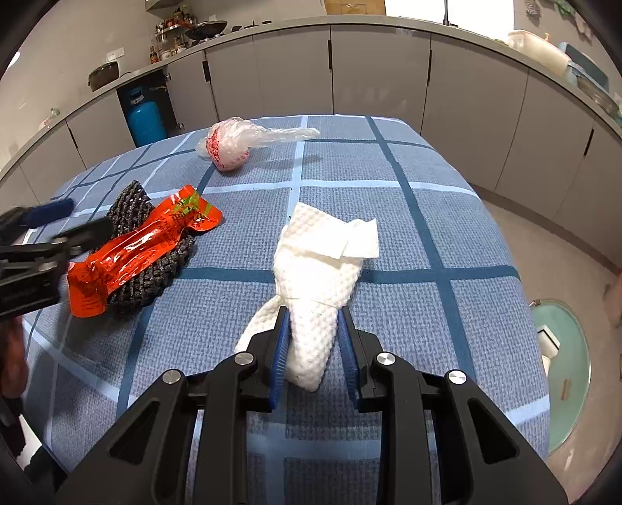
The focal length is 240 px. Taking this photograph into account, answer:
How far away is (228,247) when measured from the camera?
176 mm

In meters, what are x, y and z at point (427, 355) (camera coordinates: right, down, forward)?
(0.064, 0.055, 0.114)

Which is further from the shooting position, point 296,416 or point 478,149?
point 478,149

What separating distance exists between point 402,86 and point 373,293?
3.312 ft

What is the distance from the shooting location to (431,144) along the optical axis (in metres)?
0.90

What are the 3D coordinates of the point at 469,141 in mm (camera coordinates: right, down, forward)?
(682, -491, 785)

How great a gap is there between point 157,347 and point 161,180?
0.722 ft

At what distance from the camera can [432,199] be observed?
0.20 metres

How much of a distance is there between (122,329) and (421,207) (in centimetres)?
26.3

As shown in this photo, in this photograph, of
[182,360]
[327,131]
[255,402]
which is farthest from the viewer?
[327,131]

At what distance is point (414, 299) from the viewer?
138mm

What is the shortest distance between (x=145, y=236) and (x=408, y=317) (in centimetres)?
19.5

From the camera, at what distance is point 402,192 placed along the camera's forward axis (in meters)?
0.20

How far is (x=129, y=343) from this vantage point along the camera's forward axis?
0.12 meters

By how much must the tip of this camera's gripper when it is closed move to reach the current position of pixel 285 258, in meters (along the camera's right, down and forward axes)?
(-0.016, -0.035, 0.003)

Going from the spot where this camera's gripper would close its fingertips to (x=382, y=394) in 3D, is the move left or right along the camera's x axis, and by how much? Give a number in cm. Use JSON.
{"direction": "right", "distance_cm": 2.1}

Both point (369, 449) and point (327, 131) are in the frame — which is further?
point (327, 131)

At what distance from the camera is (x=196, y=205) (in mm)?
179

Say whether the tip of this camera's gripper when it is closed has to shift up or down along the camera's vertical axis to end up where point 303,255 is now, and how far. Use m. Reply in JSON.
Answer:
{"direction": "up", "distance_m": 0.036}

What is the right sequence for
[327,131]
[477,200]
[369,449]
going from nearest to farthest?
[369,449] → [477,200] → [327,131]

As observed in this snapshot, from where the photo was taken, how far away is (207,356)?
0.12m

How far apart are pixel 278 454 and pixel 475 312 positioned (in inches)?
5.49

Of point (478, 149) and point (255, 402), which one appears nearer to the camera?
point (255, 402)

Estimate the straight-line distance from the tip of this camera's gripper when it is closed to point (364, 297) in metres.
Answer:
0.04

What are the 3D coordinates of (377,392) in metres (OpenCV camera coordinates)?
(0.021, 0.043, 0.064)

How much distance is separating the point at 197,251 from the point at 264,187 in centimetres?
9.1

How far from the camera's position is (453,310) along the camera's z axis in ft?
0.42
